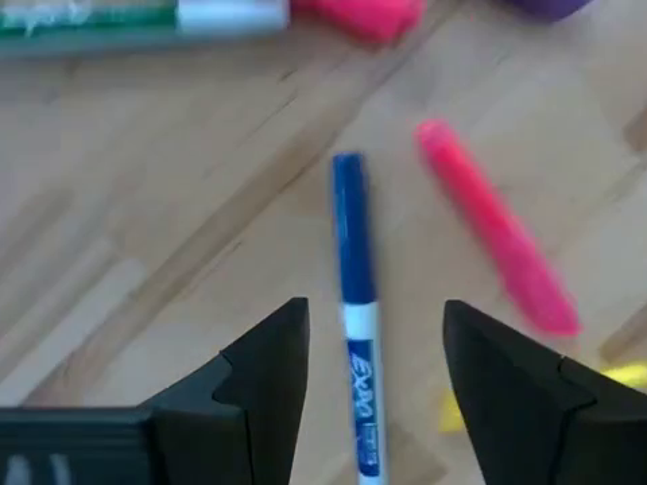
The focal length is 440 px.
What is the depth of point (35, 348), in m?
0.14
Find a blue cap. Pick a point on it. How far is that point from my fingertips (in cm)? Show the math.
Where the fingertips would meet: pixel (385, 323), depth ≈ 11.0 cm
Blue cap: pixel (353, 297), depth ≈ 13.8 cm
Ahead = object depth - fingertip depth = 13.8 - 11.0 = 2.8 cm
Right of the fingertips ≈ -0.7 cm
Down from the fingertips ≈ -0.3 cm
Distance = √(ahead² + right² + down²) = √(2.8² + (-0.7)² + (-0.3)²) = 2.9 cm
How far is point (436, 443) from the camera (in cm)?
16.1
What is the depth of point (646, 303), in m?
0.16
